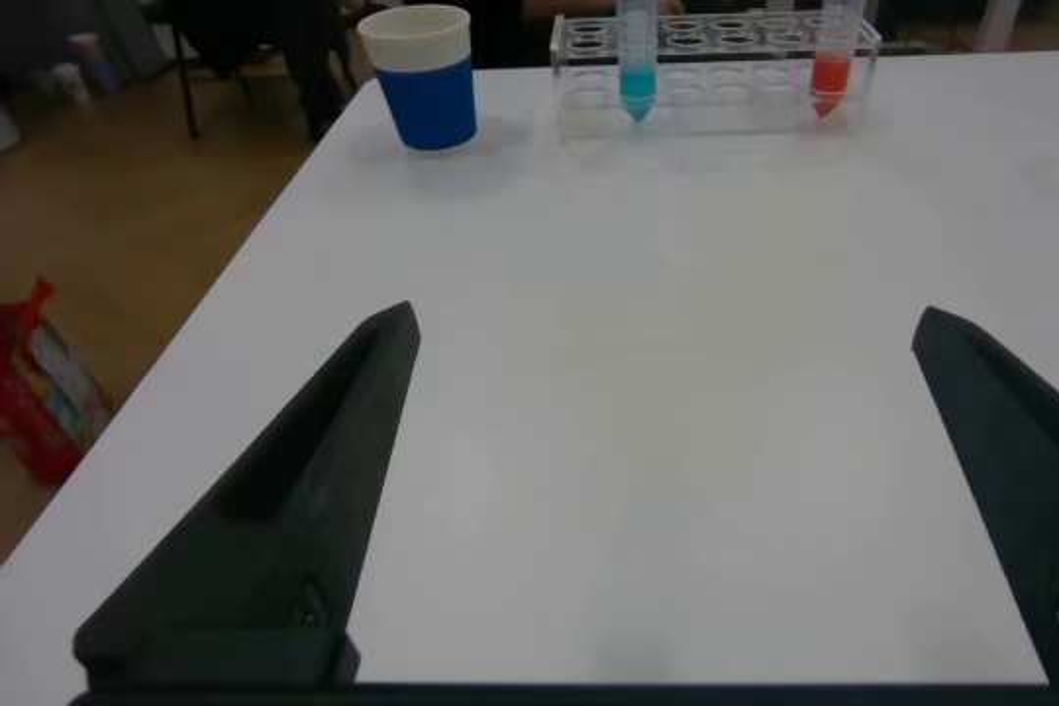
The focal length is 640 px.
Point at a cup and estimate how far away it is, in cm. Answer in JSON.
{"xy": [416, 38], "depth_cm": 41.6}
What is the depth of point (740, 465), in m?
0.270
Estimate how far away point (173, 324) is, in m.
1.484
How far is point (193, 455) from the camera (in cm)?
28.2
